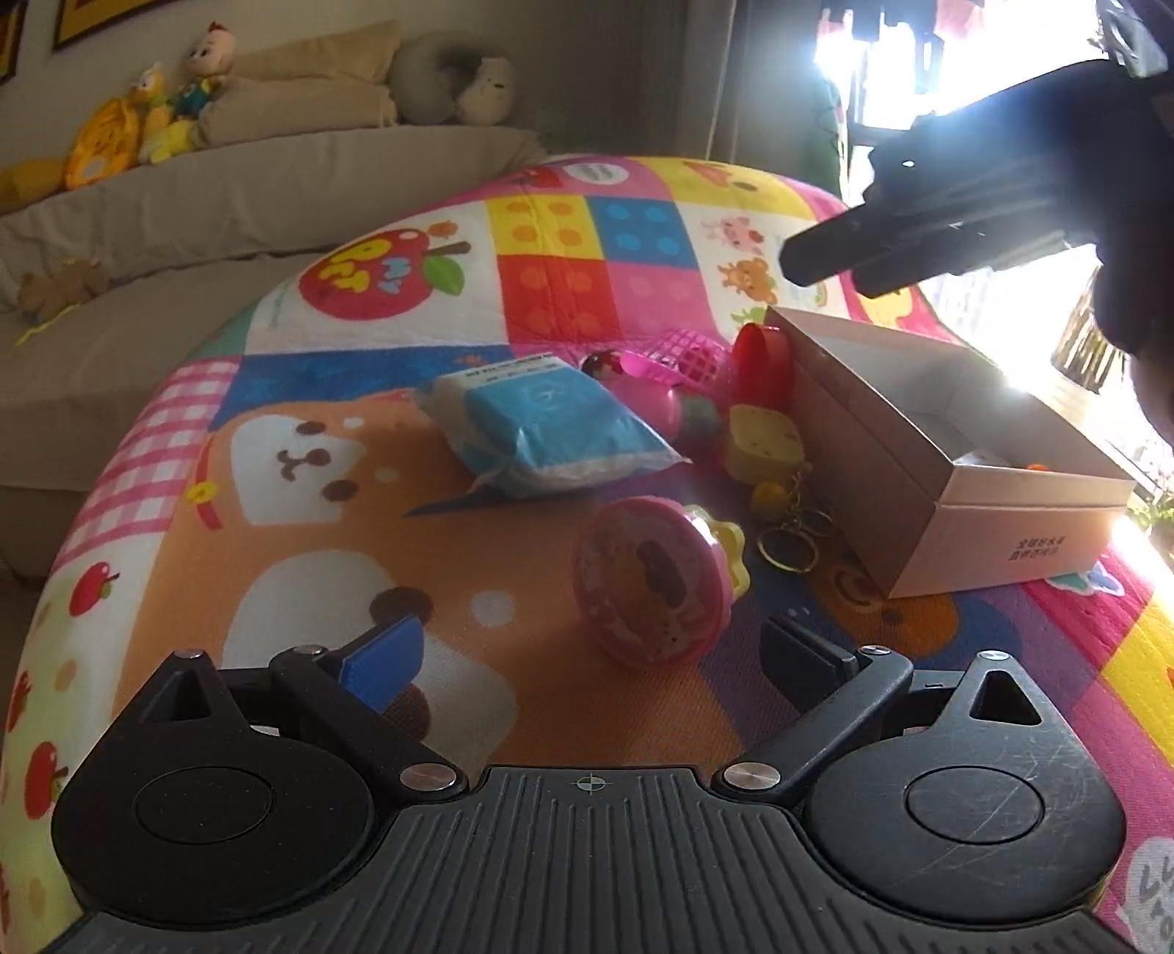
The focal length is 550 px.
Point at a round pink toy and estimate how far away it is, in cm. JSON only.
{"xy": [651, 588], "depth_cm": 16.0}
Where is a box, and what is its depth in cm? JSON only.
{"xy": [992, 506], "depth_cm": 18.3}
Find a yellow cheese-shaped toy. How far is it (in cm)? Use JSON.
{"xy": [759, 442], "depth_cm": 25.8}
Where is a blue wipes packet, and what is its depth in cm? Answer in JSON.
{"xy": [551, 427], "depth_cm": 21.6}
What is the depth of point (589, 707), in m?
0.159
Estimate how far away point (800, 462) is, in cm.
24.9
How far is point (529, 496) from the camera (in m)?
0.233
